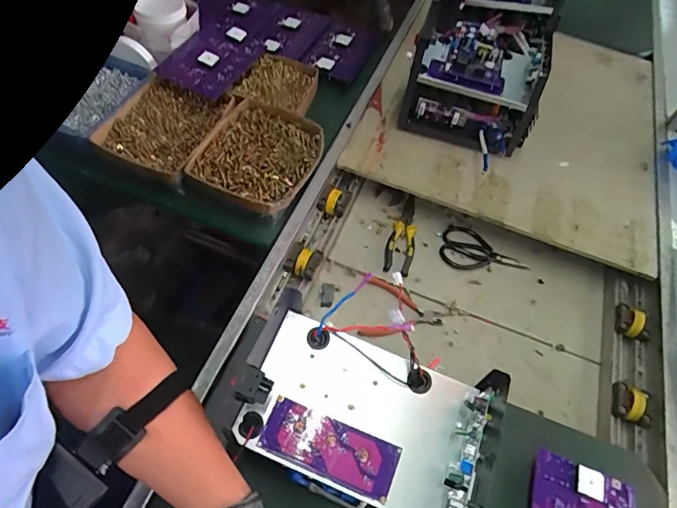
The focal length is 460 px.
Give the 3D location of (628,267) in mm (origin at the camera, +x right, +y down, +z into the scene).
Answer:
(494, 23, 780)

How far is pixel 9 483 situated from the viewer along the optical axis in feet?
0.966

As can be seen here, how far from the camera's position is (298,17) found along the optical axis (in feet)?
3.185

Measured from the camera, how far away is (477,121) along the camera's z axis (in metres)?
0.824

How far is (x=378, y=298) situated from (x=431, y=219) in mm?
204

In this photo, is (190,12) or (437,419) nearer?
(437,419)

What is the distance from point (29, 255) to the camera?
0.921 ft

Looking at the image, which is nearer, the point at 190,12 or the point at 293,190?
the point at 293,190

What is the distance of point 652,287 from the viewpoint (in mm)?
793

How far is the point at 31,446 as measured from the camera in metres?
0.297

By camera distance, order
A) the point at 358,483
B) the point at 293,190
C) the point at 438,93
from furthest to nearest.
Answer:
the point at 438,93 > the point at 293,190 > the point at 358,483

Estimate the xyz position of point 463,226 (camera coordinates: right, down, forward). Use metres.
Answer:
(0.243, -0.053, 0.887)

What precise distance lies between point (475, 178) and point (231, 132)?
0.449 metres

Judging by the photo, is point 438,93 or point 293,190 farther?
point 438,93

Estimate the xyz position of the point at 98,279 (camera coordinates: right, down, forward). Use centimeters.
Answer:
(-18.8, 2.0, 35.9)

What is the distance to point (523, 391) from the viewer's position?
73.2 cm

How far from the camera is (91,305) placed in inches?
14.07

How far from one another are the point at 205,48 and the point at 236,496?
745mm

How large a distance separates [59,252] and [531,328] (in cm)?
71.8

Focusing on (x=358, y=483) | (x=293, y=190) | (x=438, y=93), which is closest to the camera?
(x=358, y=483)

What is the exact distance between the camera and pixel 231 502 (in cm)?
39.5

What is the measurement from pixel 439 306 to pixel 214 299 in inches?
32.29

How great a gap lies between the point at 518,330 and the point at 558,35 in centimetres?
68.1
